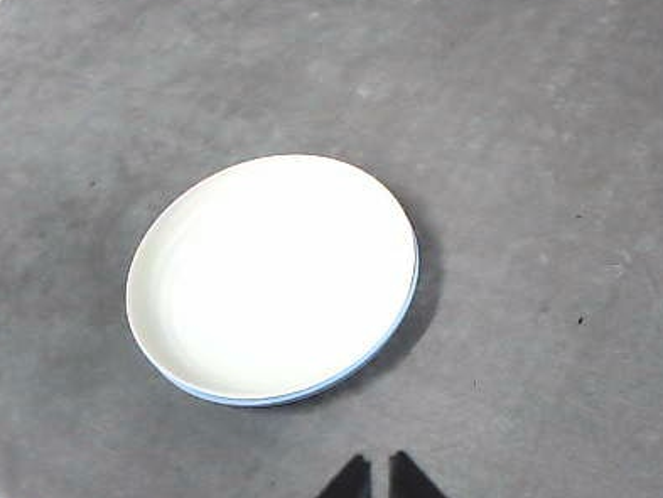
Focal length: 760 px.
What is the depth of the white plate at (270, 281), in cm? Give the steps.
Physical size: about 20.0 cm
Edge pixels: (141, 345), (403, 214)
Apparent size = sqrt((403 - 141)^2 + (345 - 214)^2) = 293 px
Depth = focal length * physical size / apparent size = 760 * 20.0 / 293 = 51.9 cm
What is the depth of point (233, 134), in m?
0.662
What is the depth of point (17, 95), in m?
0.764
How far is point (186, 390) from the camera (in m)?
0.488
